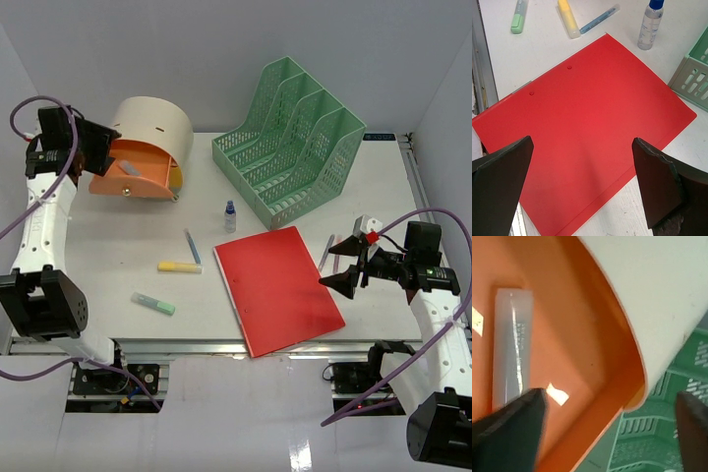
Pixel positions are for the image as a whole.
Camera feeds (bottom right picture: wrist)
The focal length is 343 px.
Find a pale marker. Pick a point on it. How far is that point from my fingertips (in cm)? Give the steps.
Where the fingertips would meet: at (609, 396), depth ≈ 14.9 cm
Pale marker: at (512, 350), depth ≈ 20.7 cm
Ahead = object depth - fingertip depth = 20.7 - 14.9 = 5.8 cm
Right of the fingertips ≈ -6.0 cm
Down from the fingertips ≈ -2.1 cm
Total distance = sqrt(ahead^2 + right^2 + down^2) = sqrt(5.8^2 + (-6.0)^2 + (-2.1)^2) = 8.6 cm
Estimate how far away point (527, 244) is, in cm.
20.5
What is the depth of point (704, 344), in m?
0.687
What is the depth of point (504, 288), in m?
0.202
